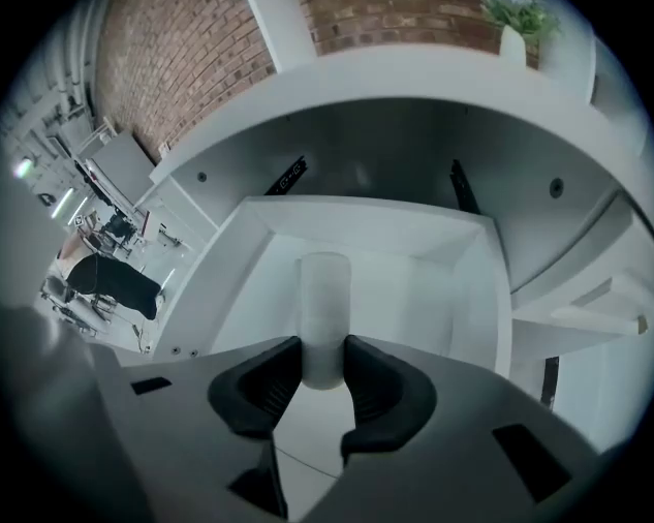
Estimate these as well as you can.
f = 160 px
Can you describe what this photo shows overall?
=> A wide, fisheye view looks past a gripper with two black fingers at a pale object between them. Beyond it is a white, open box-like drawer under a white surface. A brick wall, a plant and a cluttered area with a person are in the background.
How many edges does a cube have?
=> Twelve edges
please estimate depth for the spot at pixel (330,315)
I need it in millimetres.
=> 101 mm.
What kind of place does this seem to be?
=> It looks like an indoor workspace or lab with white furniture and equipment.
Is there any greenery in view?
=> Yes, there is a green plant near the top right.
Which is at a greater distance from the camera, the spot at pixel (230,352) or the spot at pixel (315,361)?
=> The spot at pixel (315,361).
